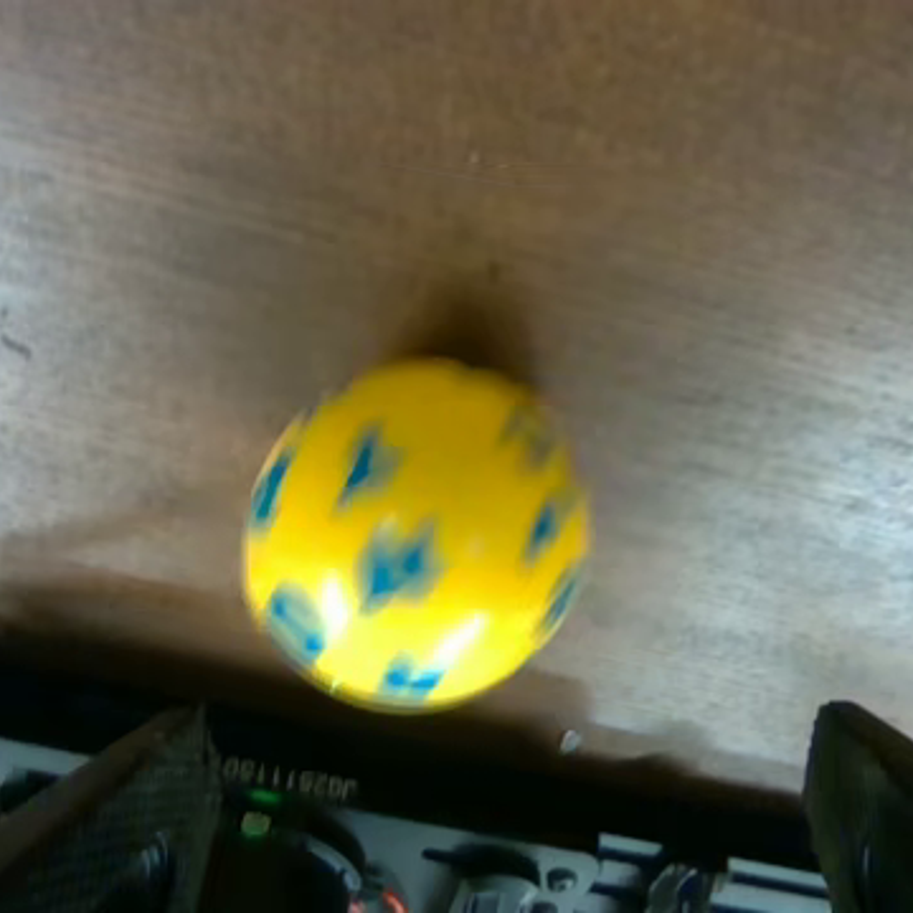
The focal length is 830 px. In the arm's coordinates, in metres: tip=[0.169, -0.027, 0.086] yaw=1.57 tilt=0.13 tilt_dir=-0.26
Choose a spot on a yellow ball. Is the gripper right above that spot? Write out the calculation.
Yellow ball: pixel (417, 533)
Spot straight below the gripper: (523, 484)
Error right in the picture ~ -0.017 m
Error up in the picture ~ -0.003 m
Picture right, in the arm's axes = (cos(yaw), sin(yaw)) = (cos(1.57), sin(1.57)) = (0.001, 1.000)
Picture up, in the arm's axes = (-sin(yaw), cos(yaw)) = (-1.000, 0.001)
Move = error right * picture right + error up * picture up = -0.017 * (0.001, 1.000) + (-0.003) * (-1.000, 0.001) = (0.003, -0.017) m
New position = tip + move = (0.169, -0.027) + (0.003, -0.017) = (0.172, -0.044) m
Distance to move = sqrt(0.003**2 + (-0.017)**2) = 0.017 m
Lined up (within 0.02 m)? 0.017 < 0.02, so yes
